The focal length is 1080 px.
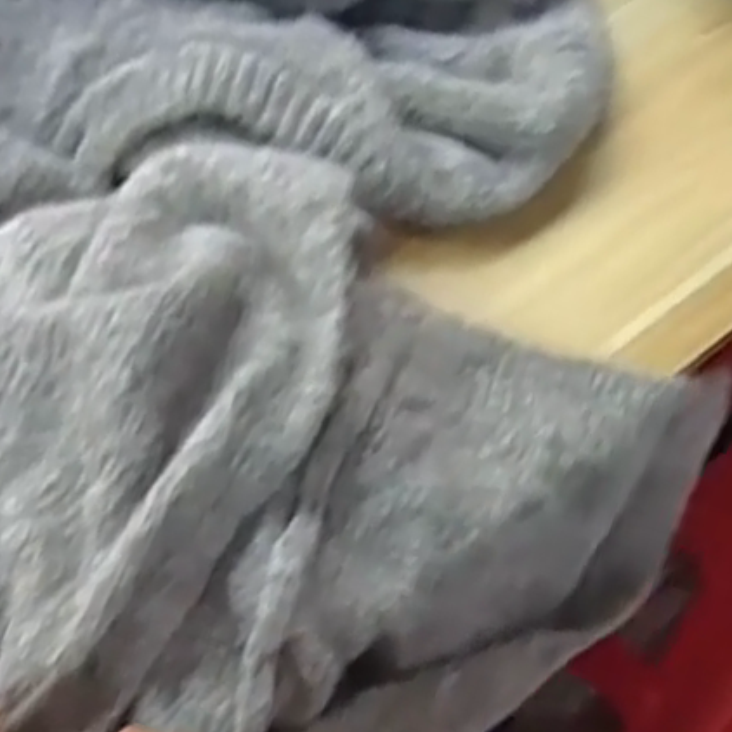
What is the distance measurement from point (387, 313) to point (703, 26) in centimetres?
28.9

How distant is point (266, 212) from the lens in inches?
19.58

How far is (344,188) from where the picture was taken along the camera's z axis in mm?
486

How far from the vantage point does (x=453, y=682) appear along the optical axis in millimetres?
536

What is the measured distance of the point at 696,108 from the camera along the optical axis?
0.61 metres

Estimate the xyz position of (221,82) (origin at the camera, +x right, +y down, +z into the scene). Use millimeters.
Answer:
(-67, -135, 547)

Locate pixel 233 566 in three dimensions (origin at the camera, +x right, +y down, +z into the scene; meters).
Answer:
(-0.054, 0.085, 0.461)

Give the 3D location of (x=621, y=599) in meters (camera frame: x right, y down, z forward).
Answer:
(0.147, 0.134, 0.600)

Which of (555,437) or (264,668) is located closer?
(264,668)

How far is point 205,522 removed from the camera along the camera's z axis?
0.45 meters

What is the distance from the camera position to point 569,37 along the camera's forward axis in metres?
0.60

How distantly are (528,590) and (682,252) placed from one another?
0.648 ft

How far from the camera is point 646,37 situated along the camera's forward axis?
0.65 meters

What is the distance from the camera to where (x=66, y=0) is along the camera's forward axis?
57.0 cm

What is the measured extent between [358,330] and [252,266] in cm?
5.5

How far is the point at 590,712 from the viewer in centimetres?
109.9

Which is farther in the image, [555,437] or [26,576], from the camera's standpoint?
[555,437]

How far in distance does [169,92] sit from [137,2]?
0.05 meters

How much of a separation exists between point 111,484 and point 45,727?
0.10 meters

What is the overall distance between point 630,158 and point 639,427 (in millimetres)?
167
